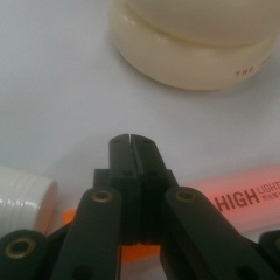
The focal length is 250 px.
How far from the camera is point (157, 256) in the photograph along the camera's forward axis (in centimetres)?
9.6

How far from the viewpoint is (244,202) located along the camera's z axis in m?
0.110

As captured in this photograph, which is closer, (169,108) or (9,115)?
(9,115)

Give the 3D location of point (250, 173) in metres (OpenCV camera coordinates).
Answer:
(0.049, 0.015, 0.121)

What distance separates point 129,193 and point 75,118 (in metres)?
0.071

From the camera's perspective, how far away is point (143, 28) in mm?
128

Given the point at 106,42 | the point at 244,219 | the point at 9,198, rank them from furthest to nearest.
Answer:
the point at 106,42, the point at 244,219, the point at 9,198

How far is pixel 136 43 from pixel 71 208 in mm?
90

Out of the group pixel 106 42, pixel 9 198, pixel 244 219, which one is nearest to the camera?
pixel 9 198

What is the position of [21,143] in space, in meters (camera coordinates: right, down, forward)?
(-0.059, 0.001, 0.120)

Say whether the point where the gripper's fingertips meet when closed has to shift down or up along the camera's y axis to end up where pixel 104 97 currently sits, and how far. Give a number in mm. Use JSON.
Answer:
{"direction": "up", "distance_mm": 31}

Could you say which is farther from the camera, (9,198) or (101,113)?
(101,113)

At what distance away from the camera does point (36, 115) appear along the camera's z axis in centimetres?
12.9

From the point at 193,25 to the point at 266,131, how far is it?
0.245 feet

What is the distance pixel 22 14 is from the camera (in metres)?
0.168

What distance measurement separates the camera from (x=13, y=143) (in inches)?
4.68

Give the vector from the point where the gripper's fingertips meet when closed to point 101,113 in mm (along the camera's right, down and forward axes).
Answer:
(-16, -21, 24)

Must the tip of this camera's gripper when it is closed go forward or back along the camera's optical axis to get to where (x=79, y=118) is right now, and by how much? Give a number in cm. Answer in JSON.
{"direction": "forward", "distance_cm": 2.0}

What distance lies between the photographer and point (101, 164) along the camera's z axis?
0.401ft

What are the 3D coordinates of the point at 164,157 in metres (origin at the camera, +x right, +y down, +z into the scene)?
(0.012, 0.009, 0.130)

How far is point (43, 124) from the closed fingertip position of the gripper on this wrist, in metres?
0.050

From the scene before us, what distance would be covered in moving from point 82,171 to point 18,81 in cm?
6.8

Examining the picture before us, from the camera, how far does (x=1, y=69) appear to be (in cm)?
14.0

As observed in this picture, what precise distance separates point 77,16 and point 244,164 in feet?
0.477

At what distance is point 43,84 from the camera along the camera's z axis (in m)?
0.140

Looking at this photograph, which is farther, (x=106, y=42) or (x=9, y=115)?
(x=106, y=42)

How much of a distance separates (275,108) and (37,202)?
0.143 m
